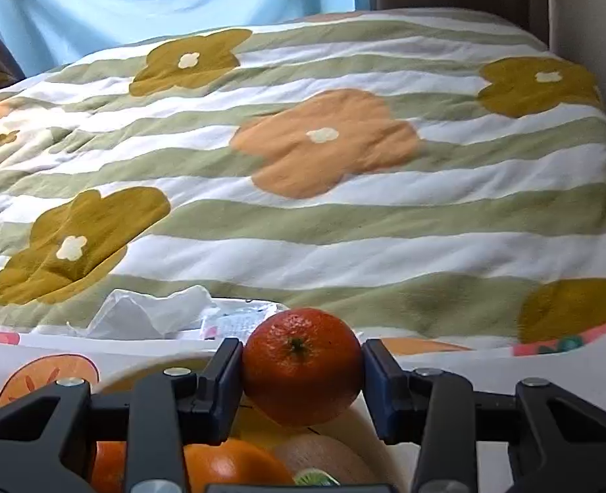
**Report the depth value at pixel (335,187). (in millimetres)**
671 mm

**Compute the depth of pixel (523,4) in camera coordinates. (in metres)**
1.117 m

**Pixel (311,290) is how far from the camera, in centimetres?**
54.9 cm

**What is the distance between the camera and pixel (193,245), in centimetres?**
61.6 cm

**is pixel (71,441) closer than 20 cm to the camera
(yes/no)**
yes

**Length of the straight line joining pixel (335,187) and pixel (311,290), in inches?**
7.1 in

